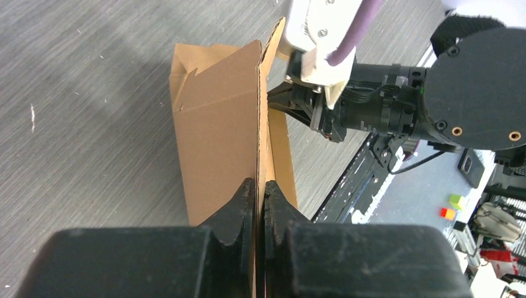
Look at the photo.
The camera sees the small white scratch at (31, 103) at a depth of 24.0cm.
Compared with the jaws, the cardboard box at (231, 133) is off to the left.
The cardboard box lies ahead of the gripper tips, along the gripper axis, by 2.8cm.
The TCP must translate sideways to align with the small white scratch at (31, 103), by 20.6cm to the left.
